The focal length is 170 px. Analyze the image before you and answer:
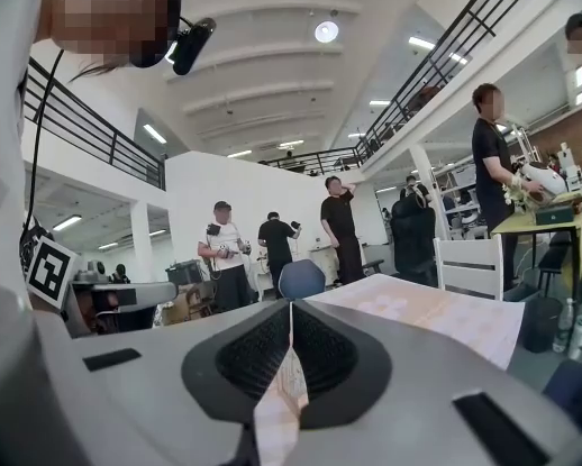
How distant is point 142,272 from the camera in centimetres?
254.1

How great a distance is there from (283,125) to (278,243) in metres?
6.068

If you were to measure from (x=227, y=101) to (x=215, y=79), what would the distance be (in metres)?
0.909

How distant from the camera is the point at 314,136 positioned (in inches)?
285.32

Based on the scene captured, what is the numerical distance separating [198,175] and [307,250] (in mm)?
2981

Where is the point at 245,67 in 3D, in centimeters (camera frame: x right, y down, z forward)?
(-136.3, -482.3, 362.7)

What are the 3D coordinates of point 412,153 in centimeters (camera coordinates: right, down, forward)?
(257.6, -164.5, 289.6)

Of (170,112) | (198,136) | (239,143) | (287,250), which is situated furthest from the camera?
(239,143)

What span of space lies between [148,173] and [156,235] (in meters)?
2.623

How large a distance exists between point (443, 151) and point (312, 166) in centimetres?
400.4

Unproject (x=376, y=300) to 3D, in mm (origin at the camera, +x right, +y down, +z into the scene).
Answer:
(319, 255, 578)

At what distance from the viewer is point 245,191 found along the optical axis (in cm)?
348.6

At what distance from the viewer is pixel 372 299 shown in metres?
0.601

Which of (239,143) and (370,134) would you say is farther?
(239,143)

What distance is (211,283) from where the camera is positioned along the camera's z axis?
275.8 centimetres

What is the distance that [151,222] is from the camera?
15.094ft

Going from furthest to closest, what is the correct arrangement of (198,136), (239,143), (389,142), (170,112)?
1. (239,143)
2. (198,136)
3. (170,112)
4. (389,142)

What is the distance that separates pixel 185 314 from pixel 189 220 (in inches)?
80.57

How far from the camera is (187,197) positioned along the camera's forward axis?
3506 mm

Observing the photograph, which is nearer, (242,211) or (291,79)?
(242,211)

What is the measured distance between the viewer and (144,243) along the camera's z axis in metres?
2.619

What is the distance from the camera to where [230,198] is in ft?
11.431

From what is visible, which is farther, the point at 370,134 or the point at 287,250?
the point at 370,134
